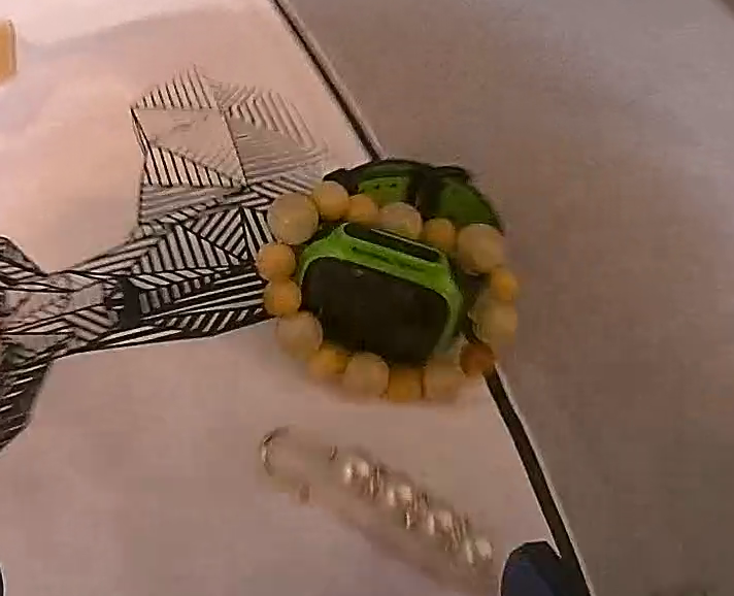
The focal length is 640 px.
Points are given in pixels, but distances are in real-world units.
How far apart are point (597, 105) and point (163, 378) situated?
233mm

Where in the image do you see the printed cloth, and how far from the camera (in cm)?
[71,102], 22.6 cm

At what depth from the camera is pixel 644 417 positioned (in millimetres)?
194

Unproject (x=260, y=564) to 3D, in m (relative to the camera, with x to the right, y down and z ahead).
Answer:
(-0.025, 0.067, 0.148)

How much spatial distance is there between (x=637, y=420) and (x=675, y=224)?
3.92 inches

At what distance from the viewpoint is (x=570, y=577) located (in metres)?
0.10

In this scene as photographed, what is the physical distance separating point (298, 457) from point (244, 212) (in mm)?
85

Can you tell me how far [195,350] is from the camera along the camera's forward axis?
0.18m

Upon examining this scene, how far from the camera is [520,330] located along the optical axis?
0.20 m

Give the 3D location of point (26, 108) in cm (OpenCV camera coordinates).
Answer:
(-13.2, -8.0, 22.1)

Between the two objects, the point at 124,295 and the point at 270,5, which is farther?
the point at 270,5

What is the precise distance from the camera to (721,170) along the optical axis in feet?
0.91

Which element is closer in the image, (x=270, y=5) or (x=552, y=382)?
(x=552, y=382)

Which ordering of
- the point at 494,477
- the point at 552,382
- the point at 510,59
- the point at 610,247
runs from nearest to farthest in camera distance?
the point at 494,477, the point at 552,382, the point at 610,247, the point at 510,59

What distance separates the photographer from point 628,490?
17.9cm

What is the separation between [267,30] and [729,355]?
0.772 ft

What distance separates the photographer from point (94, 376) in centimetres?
16.6

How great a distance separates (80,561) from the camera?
0.14 meters
